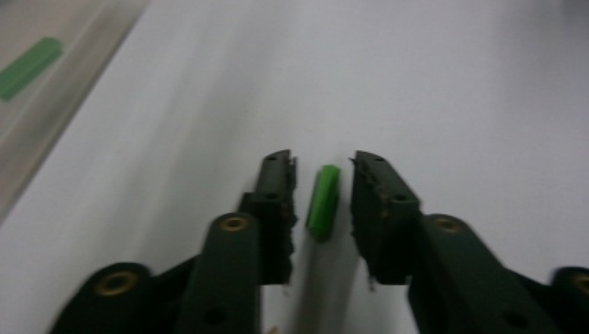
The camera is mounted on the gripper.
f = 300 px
the small green peg length estimate ... 0.028 m
the small green peg distance from lens ... 0.107 m
